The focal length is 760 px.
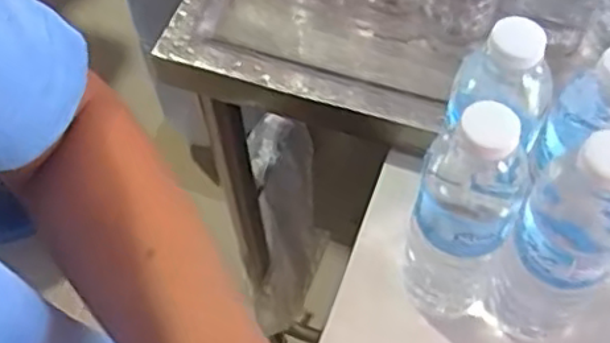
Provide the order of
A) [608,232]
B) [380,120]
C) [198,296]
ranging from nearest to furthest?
[198,296]
[608,232]
[380,120]

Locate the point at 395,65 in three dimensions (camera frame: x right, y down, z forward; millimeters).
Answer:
(77, -91, 637)

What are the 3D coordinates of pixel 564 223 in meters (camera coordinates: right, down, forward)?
(0.146, 0.029, 0.428)

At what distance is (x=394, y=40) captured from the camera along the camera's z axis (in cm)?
64.7

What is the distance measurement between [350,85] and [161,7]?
2.091ft

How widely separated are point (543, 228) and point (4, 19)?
0.996ft

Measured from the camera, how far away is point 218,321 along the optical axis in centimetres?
29.1

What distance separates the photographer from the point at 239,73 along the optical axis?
62.6 cm

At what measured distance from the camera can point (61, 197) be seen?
36.2 centimetres

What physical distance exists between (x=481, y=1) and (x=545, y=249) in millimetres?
277

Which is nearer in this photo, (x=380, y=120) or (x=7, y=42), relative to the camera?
(x=7, y=42)

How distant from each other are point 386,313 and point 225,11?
29.6 cm

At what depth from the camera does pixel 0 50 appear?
31.1 centimetres

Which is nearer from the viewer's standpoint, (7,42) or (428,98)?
(7,42)

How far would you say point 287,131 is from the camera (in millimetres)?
951

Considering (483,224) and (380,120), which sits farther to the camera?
(380,120)

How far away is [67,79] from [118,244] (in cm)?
8.4

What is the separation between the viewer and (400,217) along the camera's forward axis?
0.601 meters

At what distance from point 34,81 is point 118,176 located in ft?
0.181

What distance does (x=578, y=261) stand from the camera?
427mm

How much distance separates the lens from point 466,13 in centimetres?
65.0

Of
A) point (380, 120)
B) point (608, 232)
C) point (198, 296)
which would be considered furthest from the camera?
point (380, 120)

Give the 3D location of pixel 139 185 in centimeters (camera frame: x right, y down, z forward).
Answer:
(-7.4, 0.6, 34.0)
